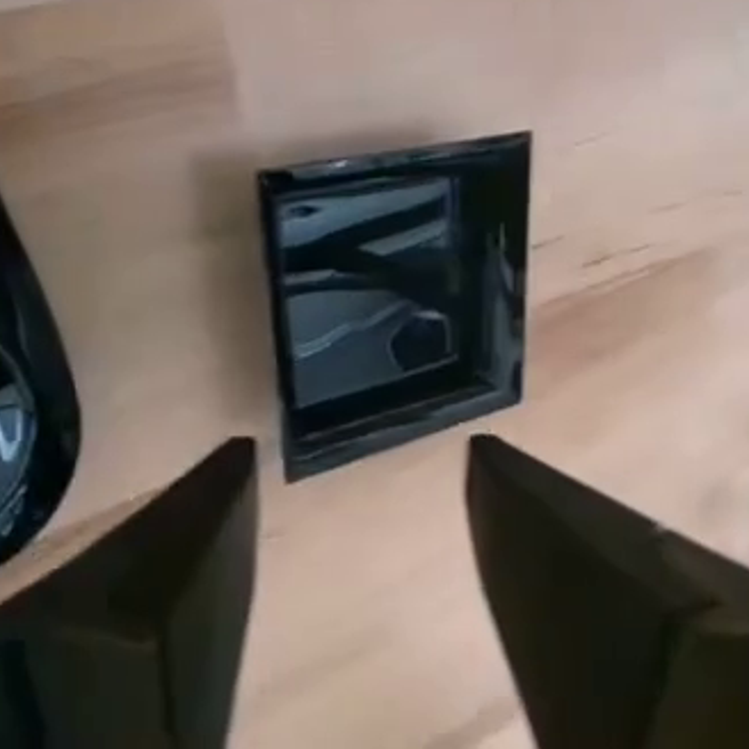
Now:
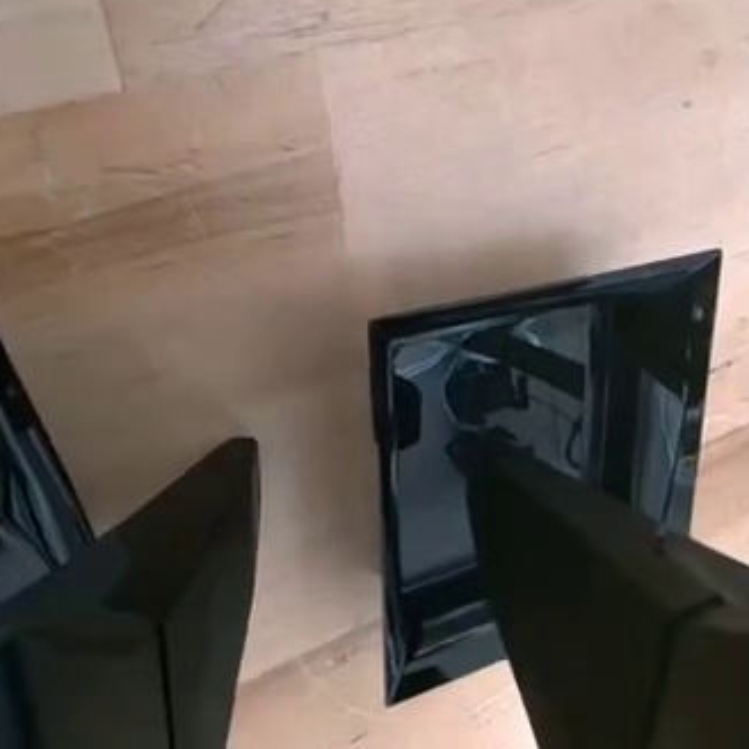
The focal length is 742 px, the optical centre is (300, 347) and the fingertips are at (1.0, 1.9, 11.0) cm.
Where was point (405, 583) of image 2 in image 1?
[298, 401]
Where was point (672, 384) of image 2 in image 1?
[505, 249]
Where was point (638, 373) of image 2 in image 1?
[484, 237]
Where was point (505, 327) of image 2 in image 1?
[362, 186]
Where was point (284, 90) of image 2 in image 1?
[193, 2]
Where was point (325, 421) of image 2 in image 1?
[230, 267]
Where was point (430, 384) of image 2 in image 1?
[305, 231]
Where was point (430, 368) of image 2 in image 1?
[305, 219]
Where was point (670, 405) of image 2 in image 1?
[505, 268]
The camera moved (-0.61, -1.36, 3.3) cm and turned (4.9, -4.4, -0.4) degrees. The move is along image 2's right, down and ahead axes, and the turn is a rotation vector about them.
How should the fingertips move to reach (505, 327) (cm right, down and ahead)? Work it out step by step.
Match in image 1: (362, 186)
Lens distortion: small
Corrected for the turn = (362, 186) rotated by (-4.9, 4.4, 0.4) degrees = (419, 251)
Parallax in x = 419 - 505 = -86 px
Pixels from centre = 419 - 300 = 119 px
Depth = (focal length * move right - pixels from centre * move ahead) / parallax = (742 * (-0.61) - 119 * 3.3) / (-86) = (-452.62 - 392.7) / (-86) = -845.32 / (-86) = 9.8 cm
Right of the camera = (x - centre x) * depth / focal length = (505 - 300) * 9.8 / 742 = 2.7 cm
Down from the camera = (y - centre y) * depth / focal length = (327 - 347) * 9.8 / 742 = -0.3 cm
From the fingertips = (right, down, depth) - fingertips = (2.7, -0.3, 9.8) - (1.0, 1.9, 11.0) = (1.7, -2.2, -1.2) cm
Would the fingertips close on that exact spot? no
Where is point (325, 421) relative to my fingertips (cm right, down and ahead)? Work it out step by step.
Match in image 1: (230, 267)
Lens distortion: small
Corrected for the turn = (230, 267) rotated by (-4.9, 4.4, 0.4) degrees = (288, 331)
Parallax in y = 331 - 421 = -90 px
Pixels from centre = 331 - 347 = -16 px
Depth = (focal length * move down - pixels from centre * move ahead) / parallax = (742 * (-1.36) - (-16) * 3.3) / (-90) = (-1009.12 - (-52.8)) / (-90) = -956.32 / (-90) = 10.6 cm
Right of the camera = (x - centre x) * depth / focal length = (325 - 300) * 10.6 / 742 = 0.4 cm
Down from the camera = (y - centre y) * depth / focal length = (421 - 347) * 10.6 / 742 = 1.1 cm
From the fingertips = (right, down, depth) - fingertips = (0.4, 1.1, 10.6) - (1.0, 1.9, 11.0) = (-0.6, -0.8, -0.4) cm
Would the fingertips close on that exact spot? yes
